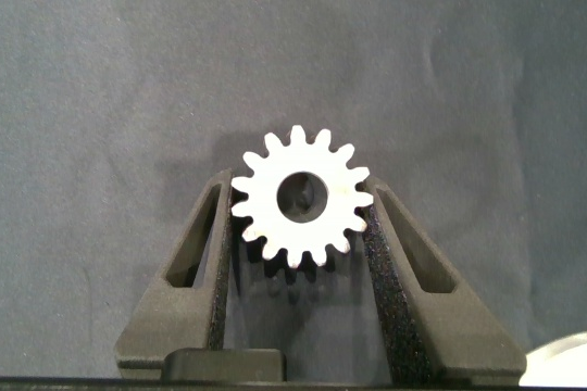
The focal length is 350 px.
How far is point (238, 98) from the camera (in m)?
0.125
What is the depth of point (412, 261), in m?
0.093
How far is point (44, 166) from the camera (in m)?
0.124
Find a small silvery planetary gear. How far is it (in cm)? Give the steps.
Pixel: (300, 164)
Edge pixels: (302, 128), (302, 255)
Apparent span = 255 − 128 = 127 px
Real span ≈ 3.9 cm
Depth = focal length × real span / apparent span = 350 × 3.9 / 127 = 10.7 cm
